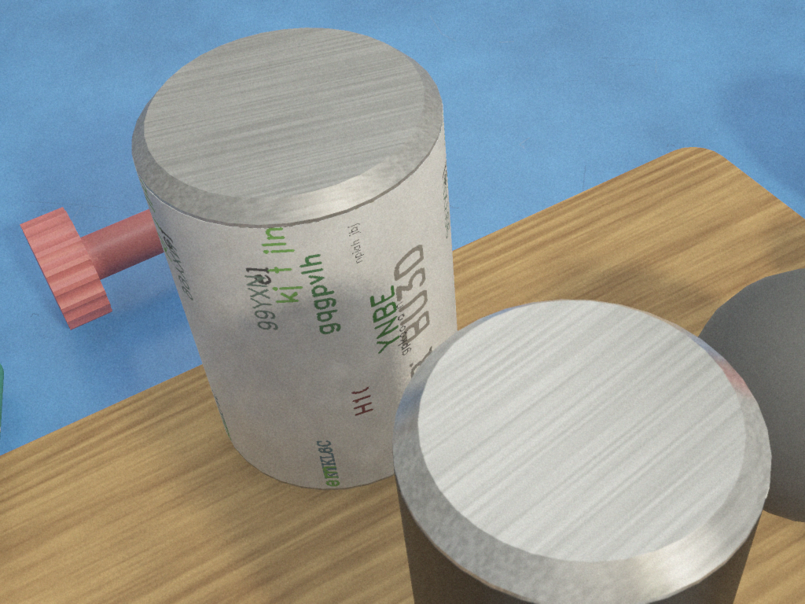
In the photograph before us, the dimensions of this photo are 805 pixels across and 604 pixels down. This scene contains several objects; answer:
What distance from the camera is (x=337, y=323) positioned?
24.5cm

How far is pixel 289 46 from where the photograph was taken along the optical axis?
0.260 meters

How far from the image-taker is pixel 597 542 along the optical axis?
0.431ft

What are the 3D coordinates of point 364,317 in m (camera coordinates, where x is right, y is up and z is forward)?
(-0.009, -0.004, 0.246)

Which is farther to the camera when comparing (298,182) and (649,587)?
(298,182)

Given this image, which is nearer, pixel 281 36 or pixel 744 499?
pixel 744 499

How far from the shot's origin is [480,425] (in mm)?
145

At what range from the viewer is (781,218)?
14.21 inches

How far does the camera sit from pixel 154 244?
13.69 inches

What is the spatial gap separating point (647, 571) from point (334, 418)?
5.84 inches

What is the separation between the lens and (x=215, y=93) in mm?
248

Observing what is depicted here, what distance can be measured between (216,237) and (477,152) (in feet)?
0.628

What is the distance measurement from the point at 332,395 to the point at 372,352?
17 mm

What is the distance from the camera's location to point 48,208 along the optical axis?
1.303 ft

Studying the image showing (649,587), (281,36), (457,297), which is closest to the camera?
(649,587)

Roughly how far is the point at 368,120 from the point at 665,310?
143 mm

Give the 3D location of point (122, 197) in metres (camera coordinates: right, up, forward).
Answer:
(-0.108, 0.040, 0.398)

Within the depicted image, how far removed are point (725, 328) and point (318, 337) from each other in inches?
3.99

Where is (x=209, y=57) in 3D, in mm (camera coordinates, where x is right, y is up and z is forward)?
(-48, 61, 259)

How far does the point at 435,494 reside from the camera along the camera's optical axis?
139 mm

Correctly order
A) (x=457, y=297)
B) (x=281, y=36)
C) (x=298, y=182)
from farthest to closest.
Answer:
(x=457, y=297), (x=281, y=36), (x=298, y=182)

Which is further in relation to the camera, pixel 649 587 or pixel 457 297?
pixel 457 297
